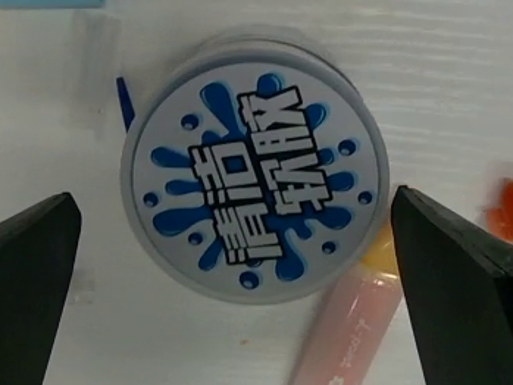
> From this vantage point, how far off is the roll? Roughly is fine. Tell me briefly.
Depth: 138 millimetres.
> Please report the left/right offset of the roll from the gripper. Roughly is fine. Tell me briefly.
Roughly 5 millimetres right.
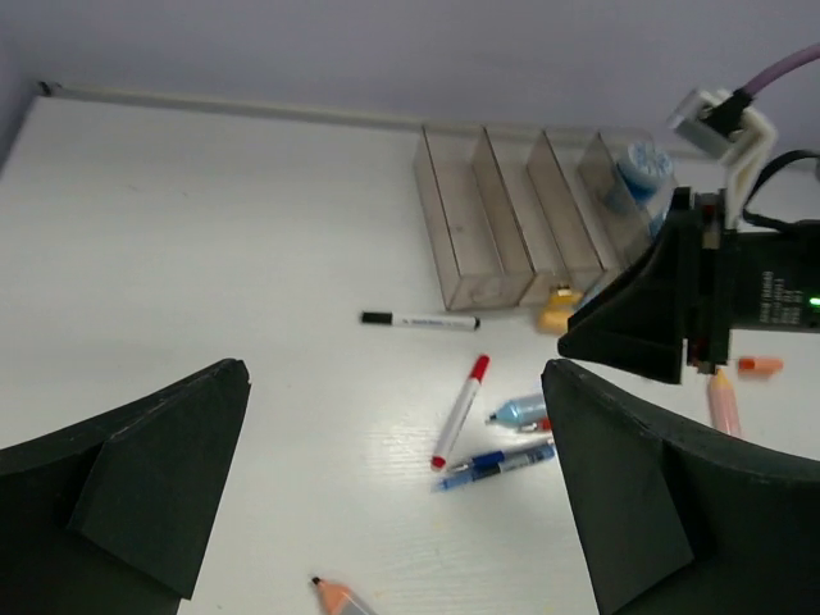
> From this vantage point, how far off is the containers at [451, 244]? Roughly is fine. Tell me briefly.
Depth: 509 millimetres.
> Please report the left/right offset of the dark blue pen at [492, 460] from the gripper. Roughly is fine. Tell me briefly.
Roughly 77 millimetres right.
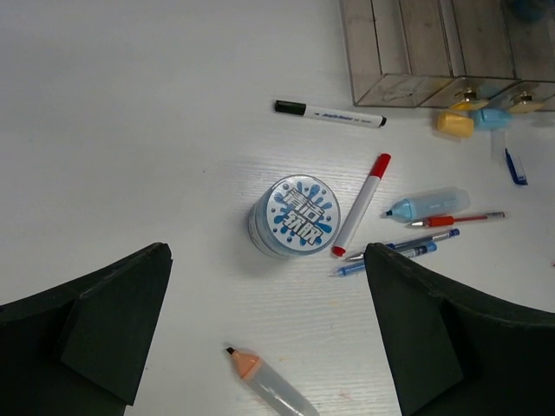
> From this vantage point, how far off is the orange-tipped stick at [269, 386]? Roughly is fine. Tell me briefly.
Depth: 299 millimetres.
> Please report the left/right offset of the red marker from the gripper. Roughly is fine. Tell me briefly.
Roughly 90 millimetres right.
